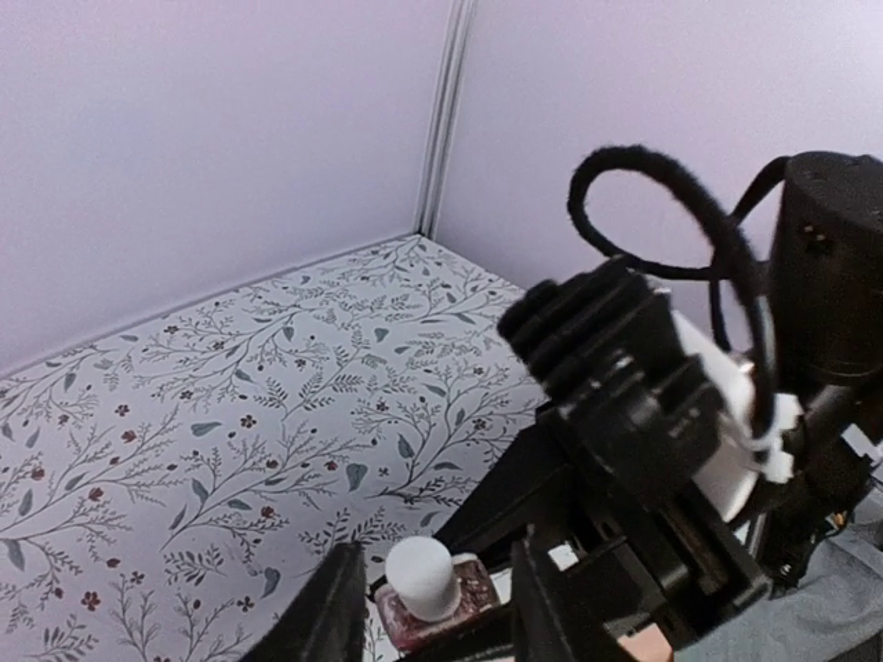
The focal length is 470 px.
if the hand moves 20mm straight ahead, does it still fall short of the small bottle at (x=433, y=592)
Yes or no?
No
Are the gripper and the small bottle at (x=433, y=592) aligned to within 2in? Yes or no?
Yes
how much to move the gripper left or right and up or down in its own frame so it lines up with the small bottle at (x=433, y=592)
1mm left / 26mm down
